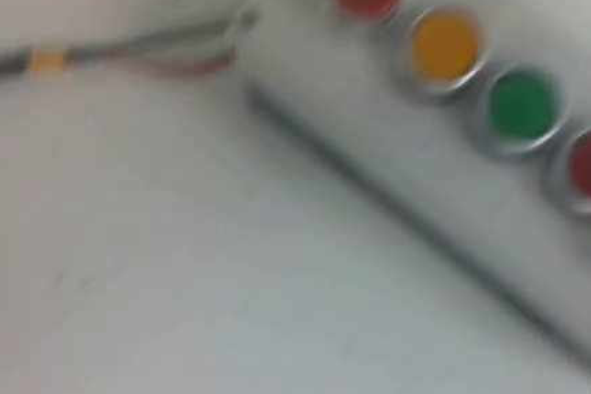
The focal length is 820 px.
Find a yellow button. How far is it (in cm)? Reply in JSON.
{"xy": [445, 37], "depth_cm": 27.9}
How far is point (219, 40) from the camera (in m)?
0.362
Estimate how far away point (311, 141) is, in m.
0.355
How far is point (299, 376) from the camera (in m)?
0.342
